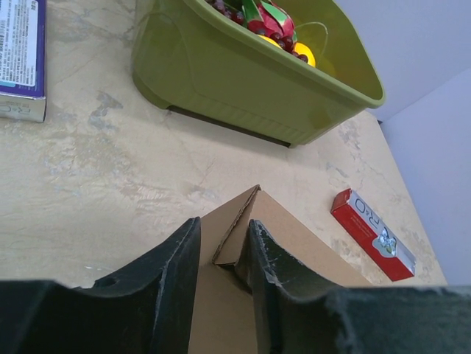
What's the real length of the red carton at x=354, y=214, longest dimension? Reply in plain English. It measures roughly 19 centimeters.
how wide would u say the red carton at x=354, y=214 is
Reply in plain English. I'd put it at 6 centimeters.
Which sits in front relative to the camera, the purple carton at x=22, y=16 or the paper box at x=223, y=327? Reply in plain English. The paper box is closer.
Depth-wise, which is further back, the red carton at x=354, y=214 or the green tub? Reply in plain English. That's the red carton.
